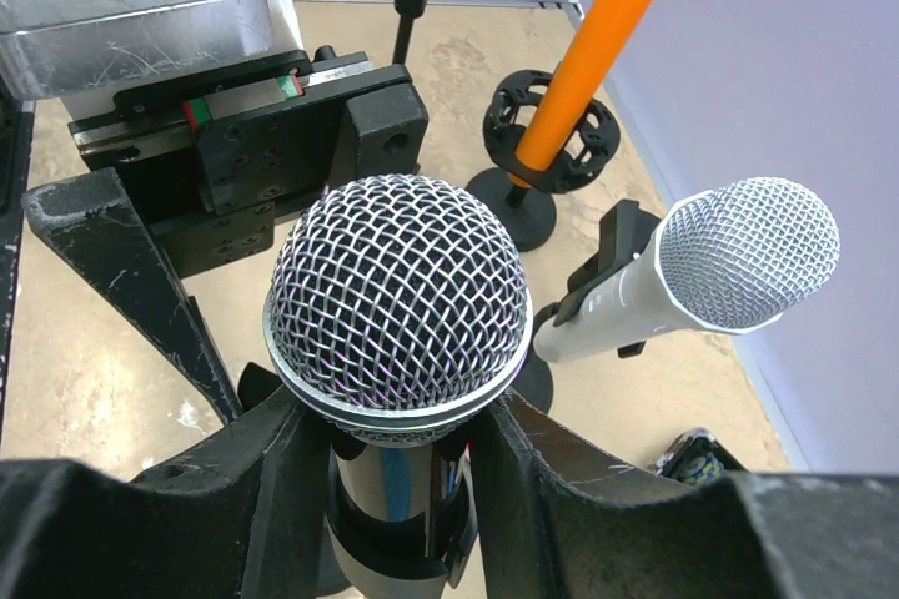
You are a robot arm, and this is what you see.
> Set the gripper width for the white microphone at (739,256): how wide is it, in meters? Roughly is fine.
I'd estimate 0.04m.
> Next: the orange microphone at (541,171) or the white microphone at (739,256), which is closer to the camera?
The white microphone is nearer.
